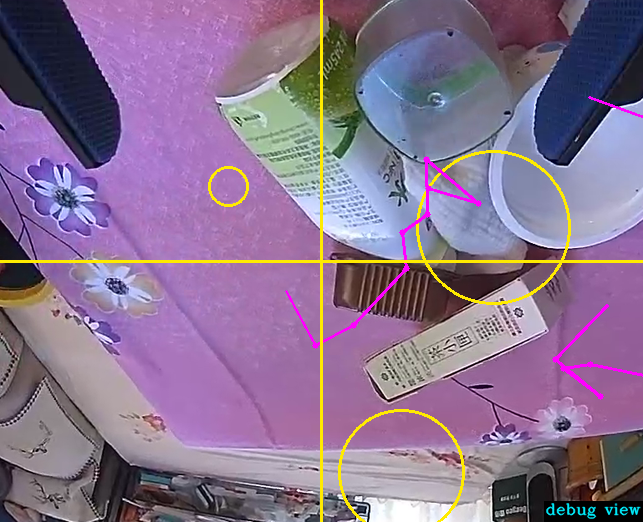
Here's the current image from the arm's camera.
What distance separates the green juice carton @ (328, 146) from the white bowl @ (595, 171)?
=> Around 12.2 centimeters, point to point.
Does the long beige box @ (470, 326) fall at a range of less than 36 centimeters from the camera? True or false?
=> true
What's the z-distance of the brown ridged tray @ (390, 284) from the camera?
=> Looks like 25.2 centimeters.
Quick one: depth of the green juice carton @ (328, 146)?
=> It's about 18.6 centimeters away.
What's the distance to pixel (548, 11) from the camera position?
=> It's roughly 18.4 centimeters from the lens.
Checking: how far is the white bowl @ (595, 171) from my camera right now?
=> Looks like 20.5 centimeters.
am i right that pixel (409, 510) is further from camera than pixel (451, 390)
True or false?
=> true
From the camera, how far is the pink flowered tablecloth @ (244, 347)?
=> About 39.6 centimeters.
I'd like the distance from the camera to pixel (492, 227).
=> Depth: 23.2 centimeters.
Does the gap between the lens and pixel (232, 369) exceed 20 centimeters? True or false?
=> true
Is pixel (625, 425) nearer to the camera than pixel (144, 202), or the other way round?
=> That's pixel (144, 202).
